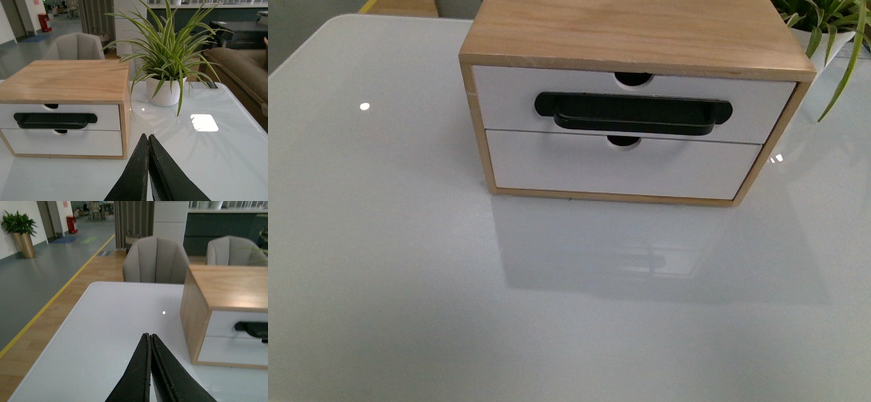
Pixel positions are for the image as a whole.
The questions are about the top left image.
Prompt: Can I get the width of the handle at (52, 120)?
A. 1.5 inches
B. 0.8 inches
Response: A

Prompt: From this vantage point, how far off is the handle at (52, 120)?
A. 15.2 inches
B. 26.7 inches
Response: A

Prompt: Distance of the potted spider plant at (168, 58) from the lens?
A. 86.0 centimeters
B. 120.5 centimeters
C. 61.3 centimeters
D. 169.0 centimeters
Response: C

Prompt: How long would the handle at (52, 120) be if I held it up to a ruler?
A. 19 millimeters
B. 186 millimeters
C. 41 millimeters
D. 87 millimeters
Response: B

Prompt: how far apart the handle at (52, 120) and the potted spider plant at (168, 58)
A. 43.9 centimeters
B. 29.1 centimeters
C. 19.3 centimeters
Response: A

